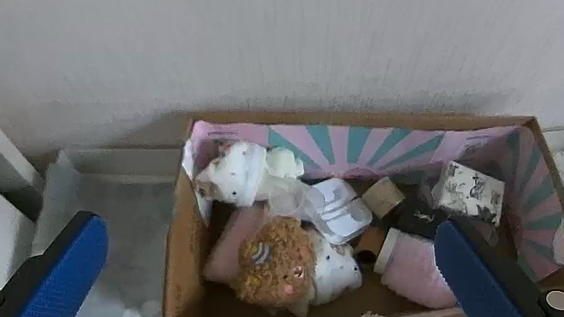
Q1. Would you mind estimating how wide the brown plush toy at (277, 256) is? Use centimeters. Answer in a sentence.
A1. Measured across, the brown plush toy at (277, 256) comes to 5.2cm.

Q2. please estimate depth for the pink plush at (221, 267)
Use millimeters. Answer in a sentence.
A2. From the viewpoint of this photo, the pink plush at (221, 267) is 282mm away.

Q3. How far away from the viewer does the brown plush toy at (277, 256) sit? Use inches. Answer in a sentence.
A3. From the viewpoint of this photo, the brown plush toy at (277, 256) is 9.9in away.

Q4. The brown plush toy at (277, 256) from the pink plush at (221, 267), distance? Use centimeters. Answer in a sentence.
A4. The brown plush toy at (277, 256) and the pink plush at (221, 267) sit about 5.6cm from each other.

